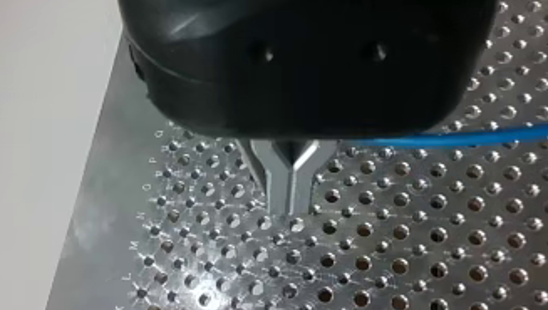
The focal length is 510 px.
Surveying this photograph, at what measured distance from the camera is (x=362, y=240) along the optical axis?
29.6cm

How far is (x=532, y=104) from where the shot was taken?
317 millimetres

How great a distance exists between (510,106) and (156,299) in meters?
0.244

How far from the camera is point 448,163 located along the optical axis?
0.309 metres

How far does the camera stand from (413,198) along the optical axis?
30.2 cm

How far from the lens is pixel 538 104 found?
1.037ft

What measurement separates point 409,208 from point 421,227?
0.013 meters

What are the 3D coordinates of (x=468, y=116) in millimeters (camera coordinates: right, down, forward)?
(119, -23, 320)

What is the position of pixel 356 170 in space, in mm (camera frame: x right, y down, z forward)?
(50, 9, 317)

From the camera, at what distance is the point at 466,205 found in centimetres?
29.6

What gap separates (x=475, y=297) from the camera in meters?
0.274

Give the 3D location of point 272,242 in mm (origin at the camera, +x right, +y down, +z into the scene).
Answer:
(-1, 52, 305)

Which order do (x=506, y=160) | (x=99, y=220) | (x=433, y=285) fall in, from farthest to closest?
(x=99, y=220) → (x=506, y=160) → (x=433, y=285)

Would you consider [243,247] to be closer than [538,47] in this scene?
Yes

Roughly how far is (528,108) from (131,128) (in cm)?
25.7

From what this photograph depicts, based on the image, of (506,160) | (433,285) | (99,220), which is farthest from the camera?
(99,220)

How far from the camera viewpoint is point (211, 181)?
1.081ft

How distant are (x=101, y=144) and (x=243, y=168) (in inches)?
4.22

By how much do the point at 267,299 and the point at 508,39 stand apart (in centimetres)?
22.5

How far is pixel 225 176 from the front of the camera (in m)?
0.331

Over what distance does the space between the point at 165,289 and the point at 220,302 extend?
36 millimetres

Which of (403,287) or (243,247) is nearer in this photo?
(403,287)

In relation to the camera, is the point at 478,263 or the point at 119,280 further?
the point at 119,280
